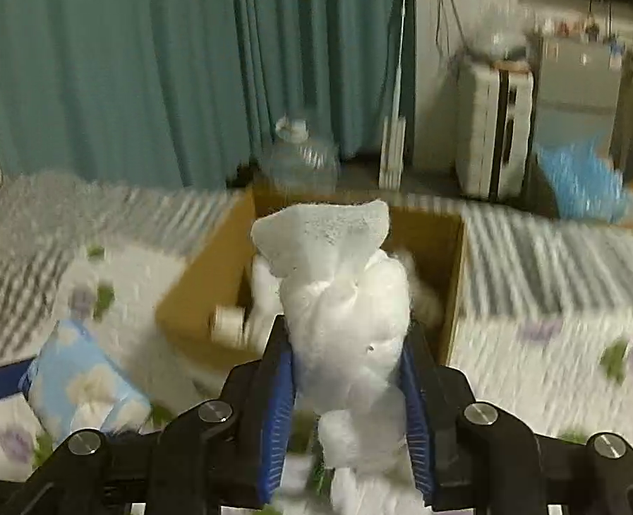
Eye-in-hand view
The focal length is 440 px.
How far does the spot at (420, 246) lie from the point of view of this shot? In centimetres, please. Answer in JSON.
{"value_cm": 38.8}
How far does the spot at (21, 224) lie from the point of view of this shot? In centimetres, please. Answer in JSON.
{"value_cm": 51.7}
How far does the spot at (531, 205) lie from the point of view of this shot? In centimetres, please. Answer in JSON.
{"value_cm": 160.3}
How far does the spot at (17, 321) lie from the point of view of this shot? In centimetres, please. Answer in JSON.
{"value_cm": 41.4}
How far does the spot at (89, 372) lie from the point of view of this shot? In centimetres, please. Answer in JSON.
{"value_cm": 16.8}
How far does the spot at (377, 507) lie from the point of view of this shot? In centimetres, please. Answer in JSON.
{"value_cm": 28.2}
